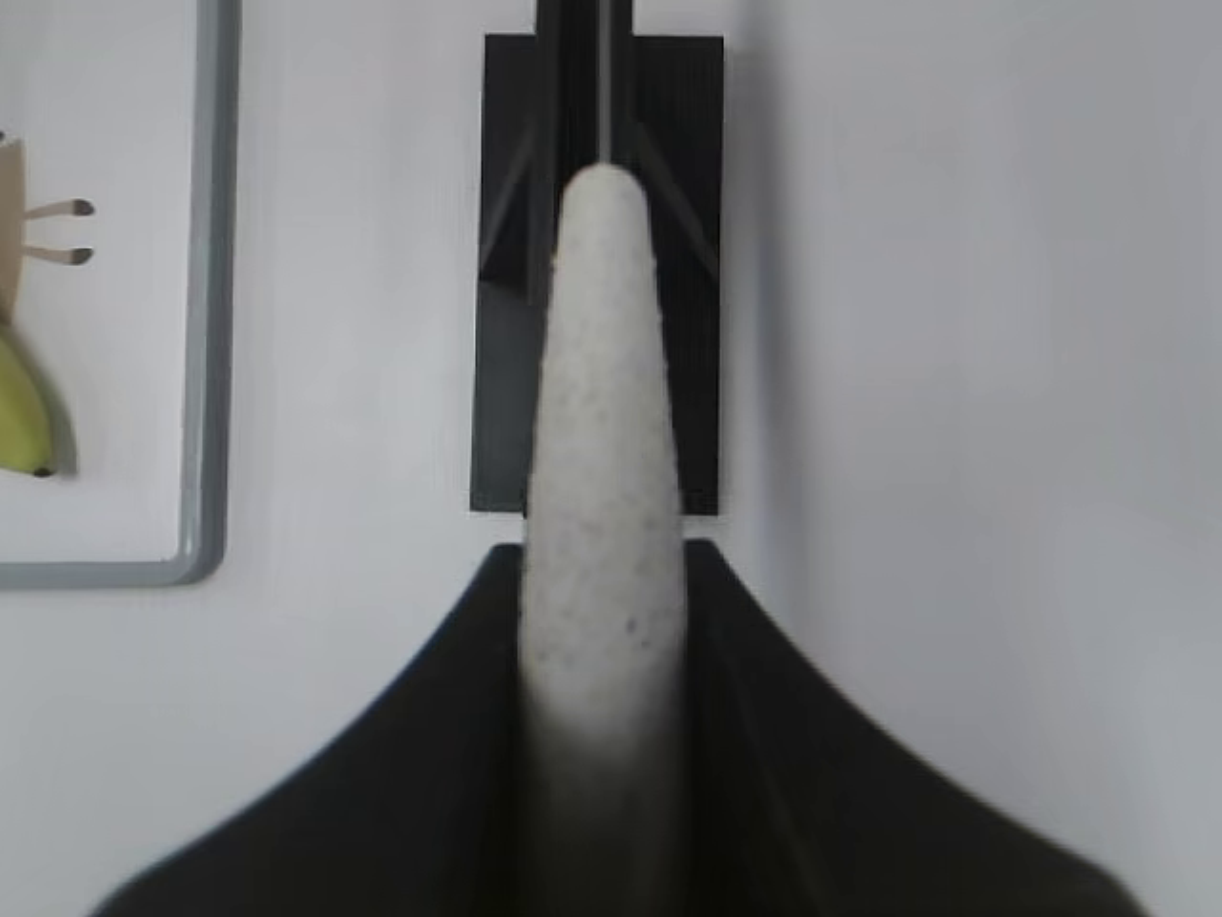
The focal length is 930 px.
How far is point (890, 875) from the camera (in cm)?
5.7
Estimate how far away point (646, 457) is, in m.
0.11
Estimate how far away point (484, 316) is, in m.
0.30
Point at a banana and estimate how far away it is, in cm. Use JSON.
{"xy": [27, 449], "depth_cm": 28.1}
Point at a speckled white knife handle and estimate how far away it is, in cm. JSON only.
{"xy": [604, 597], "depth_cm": 9.8}
